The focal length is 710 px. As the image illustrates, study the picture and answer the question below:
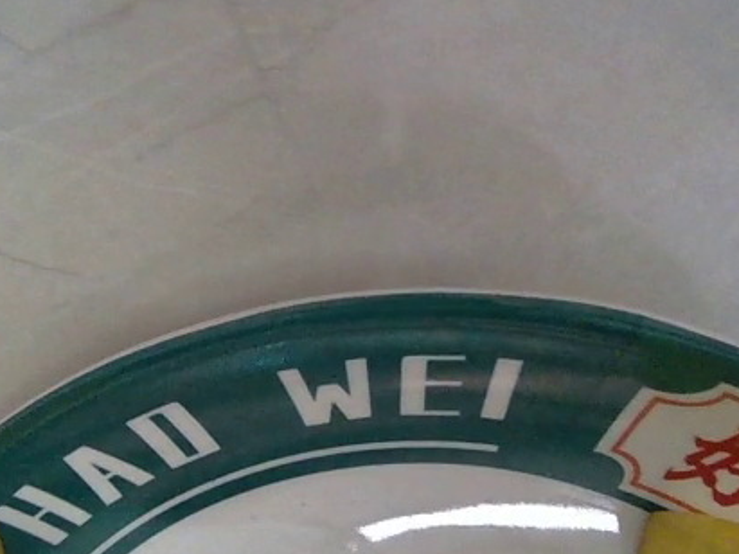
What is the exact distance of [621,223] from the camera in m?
0.089

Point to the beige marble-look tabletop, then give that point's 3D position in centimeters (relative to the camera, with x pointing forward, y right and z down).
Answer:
(288, 69), at (7.2, -0.8, -2.1)

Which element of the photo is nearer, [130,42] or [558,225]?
[130,42]

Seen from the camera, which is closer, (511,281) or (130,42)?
(130,42)

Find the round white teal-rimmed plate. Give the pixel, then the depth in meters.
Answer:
[340, 394], 0.085 meters

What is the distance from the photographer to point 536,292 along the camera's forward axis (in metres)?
0.091

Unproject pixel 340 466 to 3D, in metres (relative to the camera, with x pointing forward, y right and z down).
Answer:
(0.090, -0.004, 0.024)

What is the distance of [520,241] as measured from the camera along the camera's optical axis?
0.087 m

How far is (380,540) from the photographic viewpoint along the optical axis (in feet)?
0.320

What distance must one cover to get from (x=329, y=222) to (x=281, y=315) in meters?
0.013

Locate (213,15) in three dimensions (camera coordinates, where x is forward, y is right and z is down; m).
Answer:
(0.068, -0.015, -0.026)

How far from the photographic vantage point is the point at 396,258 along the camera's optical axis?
85 mm

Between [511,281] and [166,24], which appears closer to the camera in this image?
[166,24]

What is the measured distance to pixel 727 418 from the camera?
92mm

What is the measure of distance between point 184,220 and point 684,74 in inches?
2.28

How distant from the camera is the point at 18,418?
82 mm

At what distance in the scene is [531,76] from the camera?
0.078m

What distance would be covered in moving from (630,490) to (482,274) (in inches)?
1.45
